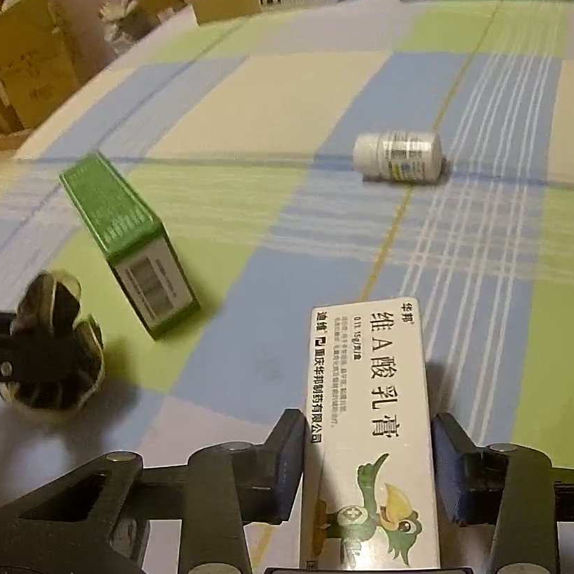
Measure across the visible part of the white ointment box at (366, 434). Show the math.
True size: about 3.1 cm
Opposite edges: (311, 436), (431, 433)
Size in the image = sqrt((431 - 311)^2 + (436 - 433)^2) = 120 px
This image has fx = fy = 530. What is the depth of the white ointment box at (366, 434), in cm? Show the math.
Depth = focal length * true size / size in the image = 530 * 3.1 / 120 = 13.7 cm
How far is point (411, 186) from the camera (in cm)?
29.8
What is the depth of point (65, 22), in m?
0.948
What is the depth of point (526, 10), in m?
0.469
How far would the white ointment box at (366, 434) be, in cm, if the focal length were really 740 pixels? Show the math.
Depth = focal length * true size / size in the image = 740 * 3.1 / 120 = 19.1 cm
